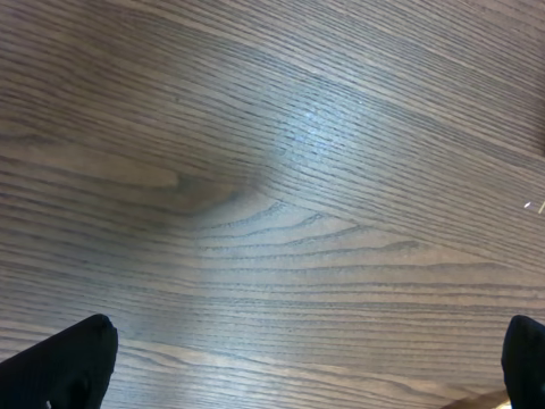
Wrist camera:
what depth is the table at (313, 119) at
252 mm or so.
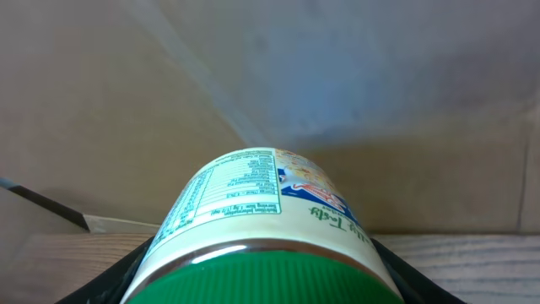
what depth is the green-lidded tub at (252, 220) at
66 mm or so.
